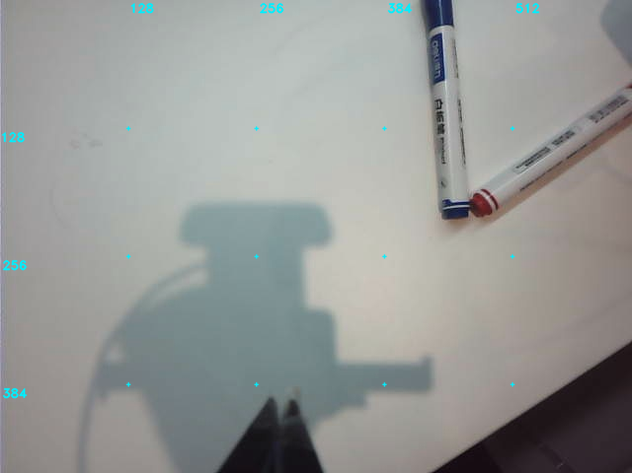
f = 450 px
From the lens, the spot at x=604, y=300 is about 10.4 inches away.
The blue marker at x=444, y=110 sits 10.4 inches from the camera.
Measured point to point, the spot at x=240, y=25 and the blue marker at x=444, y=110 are 5.4 inches apart.
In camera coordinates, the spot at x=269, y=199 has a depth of 10.9 inches.
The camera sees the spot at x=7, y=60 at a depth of 11.3 inches.
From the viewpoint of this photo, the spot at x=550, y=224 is 10.5 inches away.
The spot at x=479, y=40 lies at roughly 10.9 inches from the camera.
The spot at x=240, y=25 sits 11.2 inches from the camera.
